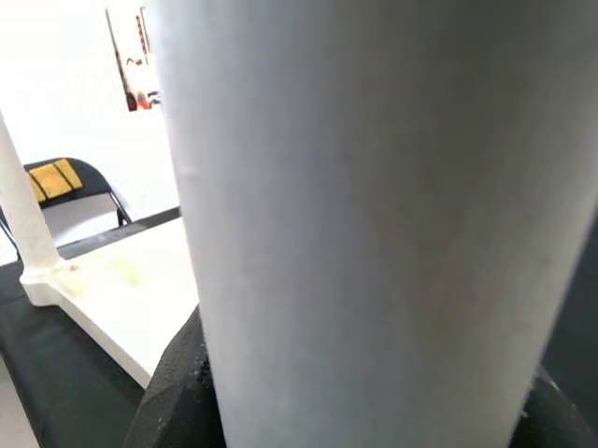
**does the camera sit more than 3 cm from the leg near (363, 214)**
Yes.

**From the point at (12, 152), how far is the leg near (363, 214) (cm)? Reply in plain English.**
Approximately 54.4 cm.

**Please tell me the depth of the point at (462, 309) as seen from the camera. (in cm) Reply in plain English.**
Roughly 4.8 cm from the viewpoint.

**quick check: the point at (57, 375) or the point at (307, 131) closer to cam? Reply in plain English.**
The point at (307, 131), it seems.

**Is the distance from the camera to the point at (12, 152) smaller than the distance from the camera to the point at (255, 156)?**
No.

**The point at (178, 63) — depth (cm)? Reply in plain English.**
4.7 cm.

